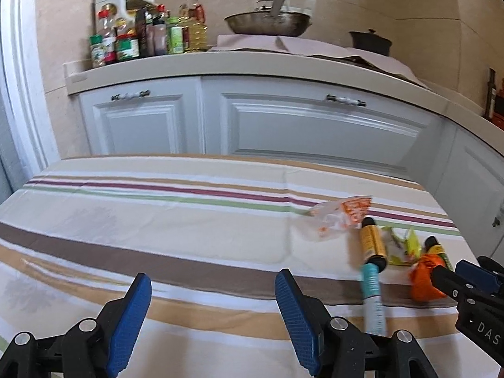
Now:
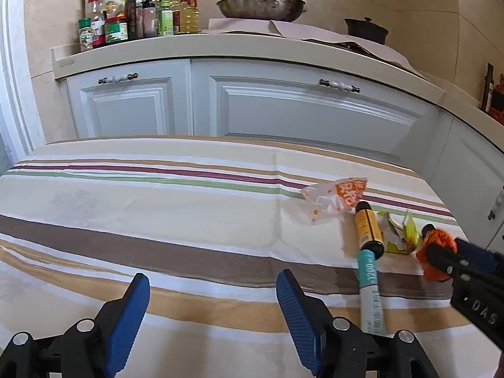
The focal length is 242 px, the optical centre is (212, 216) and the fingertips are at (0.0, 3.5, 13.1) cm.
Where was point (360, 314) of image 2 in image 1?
[364, 322]
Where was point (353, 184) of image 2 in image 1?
[359, 202]
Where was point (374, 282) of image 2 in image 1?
[377, 293]
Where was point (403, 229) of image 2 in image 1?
[405, 243]
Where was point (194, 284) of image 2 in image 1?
[210, 297]
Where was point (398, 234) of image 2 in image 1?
[401, 247]
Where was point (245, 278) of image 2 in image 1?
[258, 291]
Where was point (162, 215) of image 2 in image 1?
[179, 233]
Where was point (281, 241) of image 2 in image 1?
[291, 256]
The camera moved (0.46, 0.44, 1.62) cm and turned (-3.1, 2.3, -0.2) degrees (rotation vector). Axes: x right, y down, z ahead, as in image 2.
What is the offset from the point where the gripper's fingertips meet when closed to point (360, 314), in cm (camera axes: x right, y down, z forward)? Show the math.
Same point in image 1: (364, 322)
Lens distortion: too large to triangulate
Estimated depth ≈ 14.4 cm
Right of the camera ≈ 11.0 cm
Down from the camera ≈ 7.3 cm
Offset = (right, down, depth) − fingertips = (11.0, 7.3, 14.4) − (0.0, 3.5, 13.1) = (11.0, 3.8, 1.3) cm
Would closing now pinch that exact spot? no
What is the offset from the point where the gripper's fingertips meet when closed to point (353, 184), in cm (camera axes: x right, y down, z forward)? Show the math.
Same point in image 1: (359, 202)
Lens distortion: too large to triangulate
Estimated depth ≈ 20.9 cm
Right of the camera ≈ 14.0 cm
Down from the camera ≈ -3.1 cm
Offset = (right, down, depth) − fingertips = (14.0, -3.1, 20.9) − (0.0, 3.5, 13.1) = (14.0, -6.6, 7.8) cm
Would closing now pinch that exact spot? no
